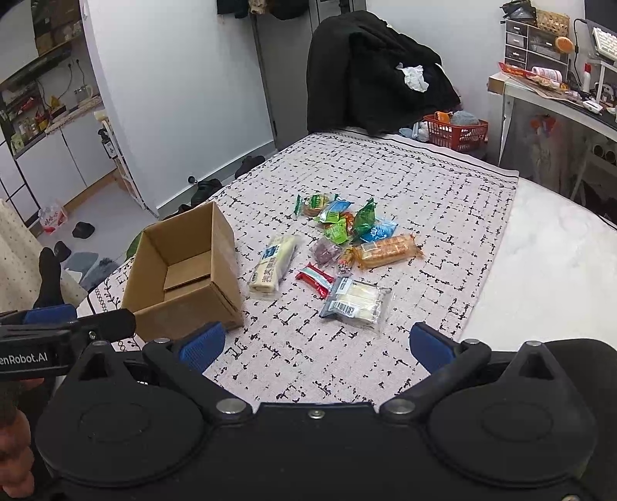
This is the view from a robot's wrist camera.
### What's the depth to the spot at (386, 251)? Tell me briefly.
Close to 0.41 meters.

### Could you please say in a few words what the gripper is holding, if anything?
Nothing; the gripper is empty

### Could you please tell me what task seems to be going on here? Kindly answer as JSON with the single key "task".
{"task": "packing the food packets into the cardboard box"}

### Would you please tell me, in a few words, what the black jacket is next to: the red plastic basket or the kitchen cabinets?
The red plastic basket

